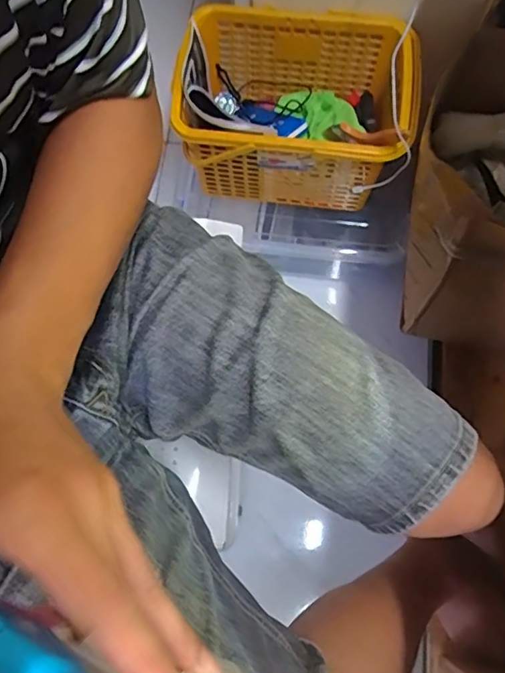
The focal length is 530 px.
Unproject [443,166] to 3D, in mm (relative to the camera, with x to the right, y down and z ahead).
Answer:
(239, -213, 665)

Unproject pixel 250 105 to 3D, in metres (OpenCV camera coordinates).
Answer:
(-0.004, -0.412, 0.945)

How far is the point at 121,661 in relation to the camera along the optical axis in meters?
0.168

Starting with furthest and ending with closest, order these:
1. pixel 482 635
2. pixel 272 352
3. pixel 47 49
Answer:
pixel 482 635 > pixel 272 352 > pixel 47 49

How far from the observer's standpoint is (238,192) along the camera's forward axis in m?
0.901

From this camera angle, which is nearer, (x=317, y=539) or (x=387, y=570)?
(x=387, y=570)

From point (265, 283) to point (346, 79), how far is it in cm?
62.8

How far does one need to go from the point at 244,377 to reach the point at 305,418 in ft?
0.179

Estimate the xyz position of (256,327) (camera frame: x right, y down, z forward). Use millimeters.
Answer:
(3, -7, 396)

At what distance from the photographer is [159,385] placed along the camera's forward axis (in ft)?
1.405

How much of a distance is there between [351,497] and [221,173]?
0.615 metres

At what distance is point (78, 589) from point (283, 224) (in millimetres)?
863

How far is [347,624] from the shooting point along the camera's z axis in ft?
1.671

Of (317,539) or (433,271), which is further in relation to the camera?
(317,539)

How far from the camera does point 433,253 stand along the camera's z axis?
0.727 m

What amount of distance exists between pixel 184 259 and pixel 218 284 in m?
0.037

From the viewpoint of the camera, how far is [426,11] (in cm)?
77.1

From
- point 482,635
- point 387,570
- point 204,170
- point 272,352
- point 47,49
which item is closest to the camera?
point 47,49

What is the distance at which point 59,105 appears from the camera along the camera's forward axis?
12.03 inches

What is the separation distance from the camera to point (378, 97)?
0.871 meters

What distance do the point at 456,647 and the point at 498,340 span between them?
1.413 feet

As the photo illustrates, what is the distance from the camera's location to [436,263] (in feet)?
2.400

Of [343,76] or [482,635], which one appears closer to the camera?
[482,635]
